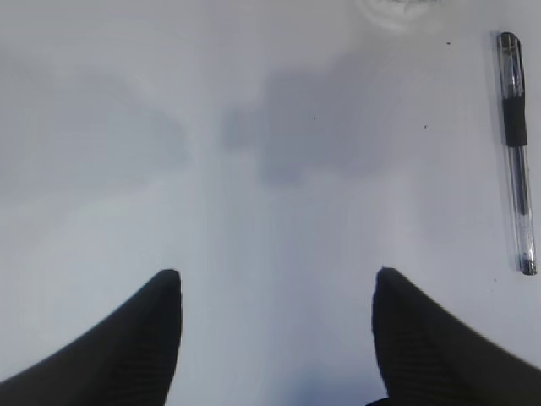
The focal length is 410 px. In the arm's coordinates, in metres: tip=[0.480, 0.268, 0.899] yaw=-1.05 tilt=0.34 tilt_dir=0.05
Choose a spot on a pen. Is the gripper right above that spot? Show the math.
Pen: at (516, 144)
Spot straight below the gripper: (241, 227)
Offset right in the picture: about 0.168 m
Offset up in the picture: about 0.052 m
Picture right, in the arm's axes = (cos(yaw), sin(yaw)) = (cos(-1.05), sin(-1.05)) = (0.498, -0.867)
Picture up, in the arm's axes = (-sin(yaw), cos(yaw)) = (0.867, 0.498)
Move = offset right * picture right + offset up * picture up = 0.168 * (0.498, -0.867) + 0.052 * (0.867, 0.498) = (0.129, -0.120) m
Goal = tip + move = (0.480, 0.268) + (0.129, -0.120) = (0.609, 0.148) m
Length of the move = sqrt(0.129^2 + (-0.120)^2) = 0.176 m
Lined up (within 0.02 m)? 0.176 >= 0.02, so no
